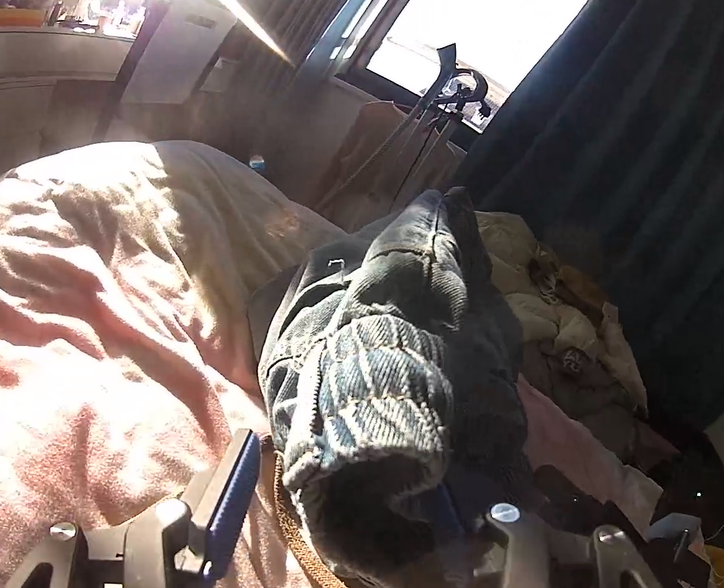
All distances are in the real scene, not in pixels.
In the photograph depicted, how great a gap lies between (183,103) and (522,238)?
3.909 feet

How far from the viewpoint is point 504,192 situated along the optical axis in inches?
50.79

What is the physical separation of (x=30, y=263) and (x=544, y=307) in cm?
110.2

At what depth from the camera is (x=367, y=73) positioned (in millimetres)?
1469

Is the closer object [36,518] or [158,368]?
[36,518]

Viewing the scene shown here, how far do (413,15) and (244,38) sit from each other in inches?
28.72

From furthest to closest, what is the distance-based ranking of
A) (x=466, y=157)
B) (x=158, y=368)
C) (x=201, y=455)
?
(x=466, y=157), (x=158, y=368), (x=201, y=455)

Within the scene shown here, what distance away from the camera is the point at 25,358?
15.6 centimetres

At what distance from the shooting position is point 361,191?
4.458ft

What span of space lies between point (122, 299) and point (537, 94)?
4.632ft

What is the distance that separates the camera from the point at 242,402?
0.24 metres

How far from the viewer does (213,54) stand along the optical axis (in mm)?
947

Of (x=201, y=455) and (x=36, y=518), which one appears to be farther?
(x=201, y=455)

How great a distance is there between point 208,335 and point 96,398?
4.48 inches

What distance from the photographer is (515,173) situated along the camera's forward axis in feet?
4.11

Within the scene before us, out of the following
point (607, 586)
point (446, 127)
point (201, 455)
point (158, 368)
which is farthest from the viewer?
point (446, 127)

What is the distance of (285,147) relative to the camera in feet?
5.05

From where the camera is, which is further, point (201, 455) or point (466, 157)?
point (466, 157)

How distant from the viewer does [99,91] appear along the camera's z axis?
0.83m

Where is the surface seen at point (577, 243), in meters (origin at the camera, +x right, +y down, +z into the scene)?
(0.821, -0.212, 1.280)

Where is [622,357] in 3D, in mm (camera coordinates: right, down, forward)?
(778, 161, 928)

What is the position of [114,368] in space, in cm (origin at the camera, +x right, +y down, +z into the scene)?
(-15.6, 4.3, 20.0)

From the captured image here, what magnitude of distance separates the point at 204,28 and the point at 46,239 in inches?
37.33
